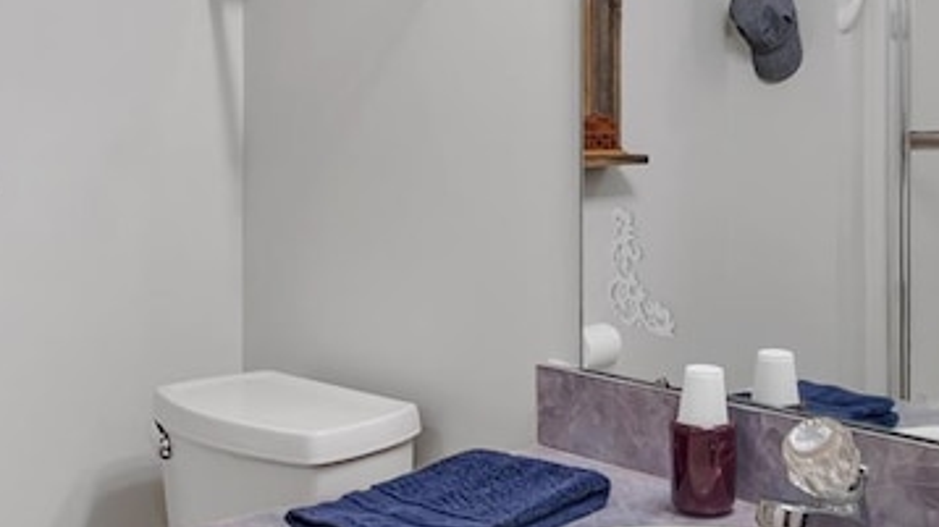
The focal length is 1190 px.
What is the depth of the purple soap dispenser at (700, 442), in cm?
121.3
